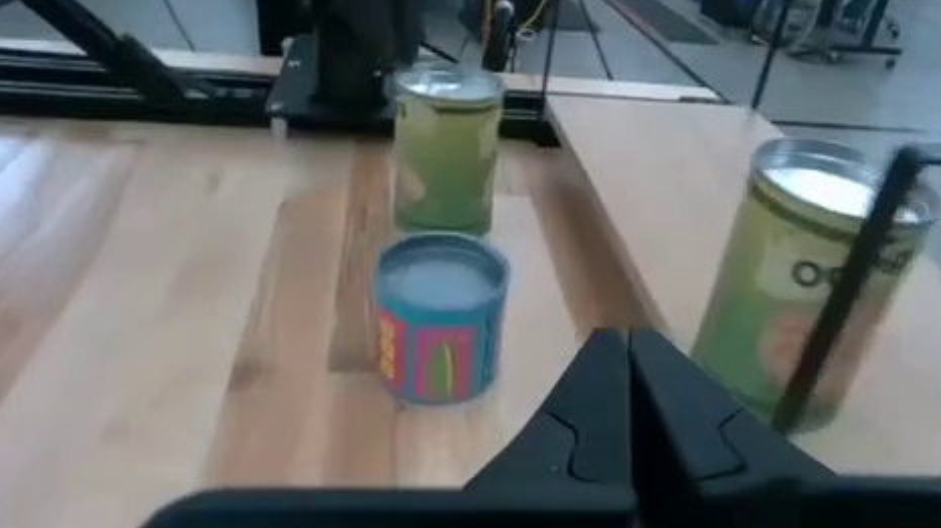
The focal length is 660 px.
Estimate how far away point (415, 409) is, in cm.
31.0
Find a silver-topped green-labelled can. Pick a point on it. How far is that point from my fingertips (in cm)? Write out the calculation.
Where the fingertips would meet: at (613, 359), depth ~ 10.9 cm
Silver-topped green-labelled can: at (450, 94), depth ~ 38.9 cm
Ahead = object depth - fingertip depth = 38.9 - 10.9 = 28.0 cm
Right of the fingertips ~ -6.9 cm
Down from the fingertips ~ -10.9 cm
Straight-line distance = sqrt(ahead**2 + right**2 + down**2) = sqrt(28.0**2 + (-6.9)**2 + (-10.9)**2) = 30.8 cm
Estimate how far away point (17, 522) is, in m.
0.238
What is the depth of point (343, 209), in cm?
45.4
